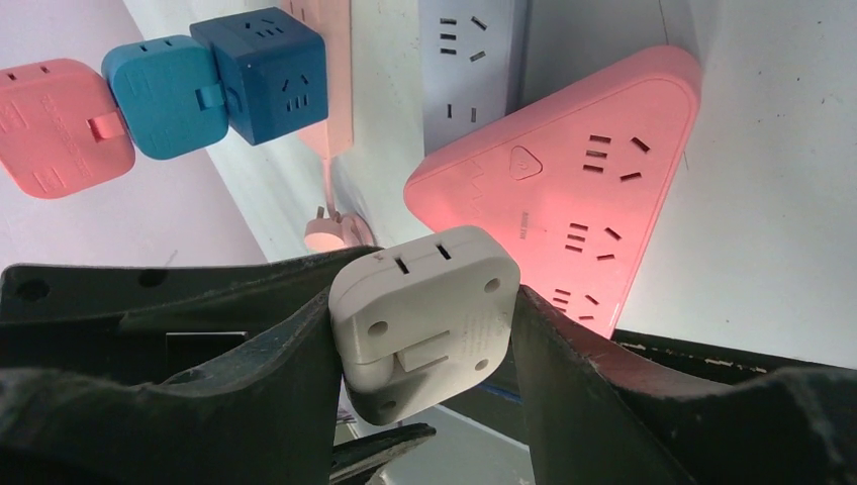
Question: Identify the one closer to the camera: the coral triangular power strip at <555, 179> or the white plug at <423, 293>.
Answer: white plug

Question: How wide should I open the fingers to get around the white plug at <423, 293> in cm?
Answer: 5.5

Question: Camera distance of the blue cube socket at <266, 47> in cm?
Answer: 25.1

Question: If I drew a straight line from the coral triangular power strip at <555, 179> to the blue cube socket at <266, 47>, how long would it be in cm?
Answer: 18.6

